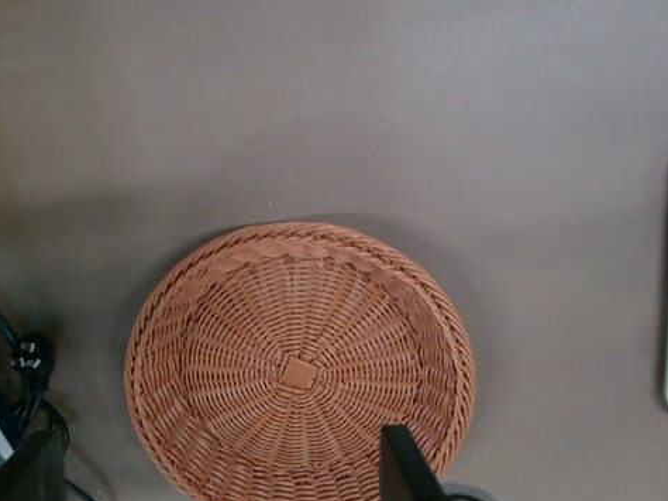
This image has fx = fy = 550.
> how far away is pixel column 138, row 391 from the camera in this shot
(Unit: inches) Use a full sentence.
From the viewpoint of this photo, pixel column 138, row 391 is 17.9 inches away.
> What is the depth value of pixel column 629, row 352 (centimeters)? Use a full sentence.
The depth of pixel column 629, row 352 is 51.2 centimeters.
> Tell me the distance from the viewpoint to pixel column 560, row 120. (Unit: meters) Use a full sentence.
Along the camera's viewing axis, pixel column 560, row 120 is 0.454 meters out.
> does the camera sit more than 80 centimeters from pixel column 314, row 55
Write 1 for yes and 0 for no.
0
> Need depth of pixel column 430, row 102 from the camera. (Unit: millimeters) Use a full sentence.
The estimated depth of pixel column 430, row 102 from the camera is 447 millimeters.
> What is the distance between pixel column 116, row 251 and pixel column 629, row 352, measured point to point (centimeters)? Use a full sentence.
The distance of pixel column 116, row 251 from pixel column 629, row 352 is about 47.0 centimeters.
